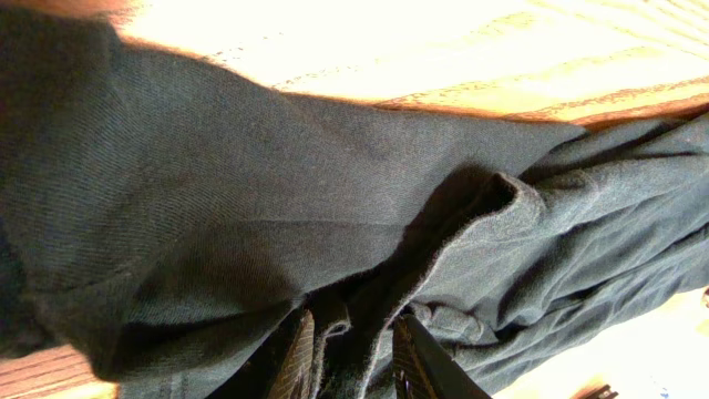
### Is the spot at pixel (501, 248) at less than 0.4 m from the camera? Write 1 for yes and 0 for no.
1

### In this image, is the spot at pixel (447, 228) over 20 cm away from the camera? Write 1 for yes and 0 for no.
0

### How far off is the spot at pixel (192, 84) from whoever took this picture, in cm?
7.9 cm

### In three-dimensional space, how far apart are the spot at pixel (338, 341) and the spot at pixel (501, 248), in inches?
3.7 in

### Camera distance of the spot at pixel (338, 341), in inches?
5.8 in

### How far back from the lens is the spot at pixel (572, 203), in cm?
17.4 cm

